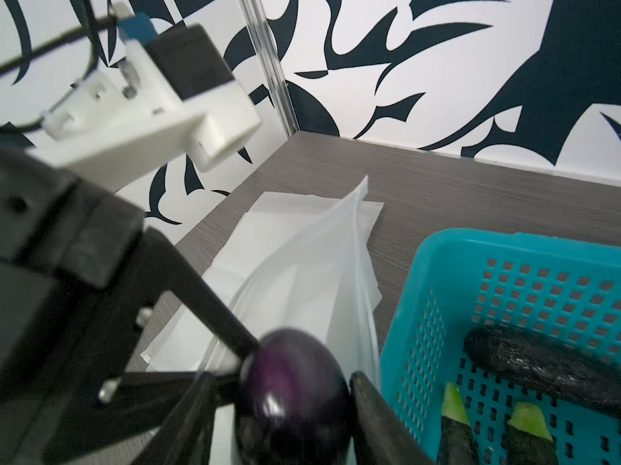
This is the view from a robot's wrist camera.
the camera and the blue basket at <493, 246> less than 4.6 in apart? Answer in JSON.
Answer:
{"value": false}
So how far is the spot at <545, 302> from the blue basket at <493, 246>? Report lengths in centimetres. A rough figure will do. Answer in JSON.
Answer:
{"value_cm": 6}
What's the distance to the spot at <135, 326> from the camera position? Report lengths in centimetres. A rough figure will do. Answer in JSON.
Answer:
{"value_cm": 8}
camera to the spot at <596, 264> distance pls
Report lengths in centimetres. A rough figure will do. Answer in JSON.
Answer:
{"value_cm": 19}
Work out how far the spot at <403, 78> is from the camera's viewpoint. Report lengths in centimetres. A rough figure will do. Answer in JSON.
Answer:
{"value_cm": 46}
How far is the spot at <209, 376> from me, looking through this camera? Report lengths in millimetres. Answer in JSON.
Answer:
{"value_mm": 78}
